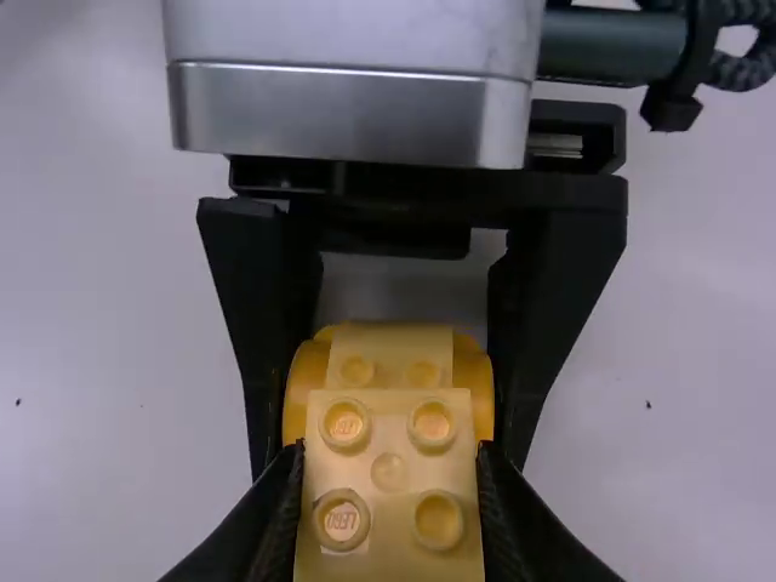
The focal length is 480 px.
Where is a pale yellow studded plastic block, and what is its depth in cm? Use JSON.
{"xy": [389, 494], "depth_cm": 8.5}
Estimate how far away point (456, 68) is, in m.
0.059
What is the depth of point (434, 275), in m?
0.179
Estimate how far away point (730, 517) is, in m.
0.137
